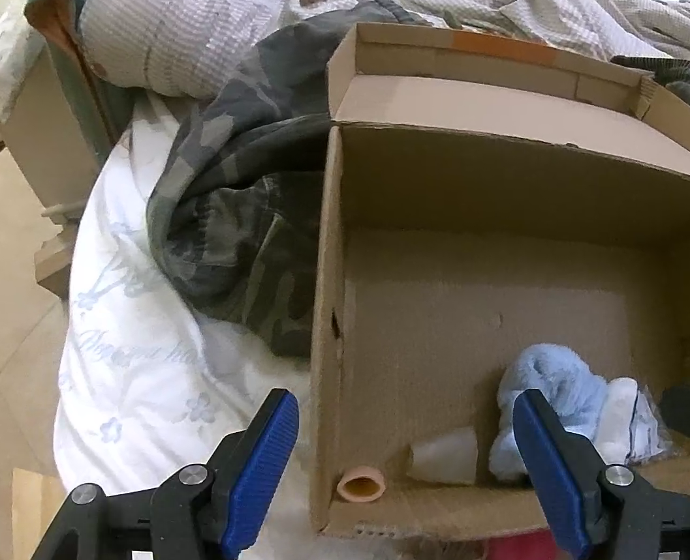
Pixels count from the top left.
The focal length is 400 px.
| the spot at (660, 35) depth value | 528 millimetres |
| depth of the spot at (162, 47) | 333 millimetres |
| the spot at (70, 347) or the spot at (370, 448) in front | the spot at (370, 448) |
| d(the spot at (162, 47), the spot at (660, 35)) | 900 millimetres |
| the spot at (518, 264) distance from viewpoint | 272 millimetres |
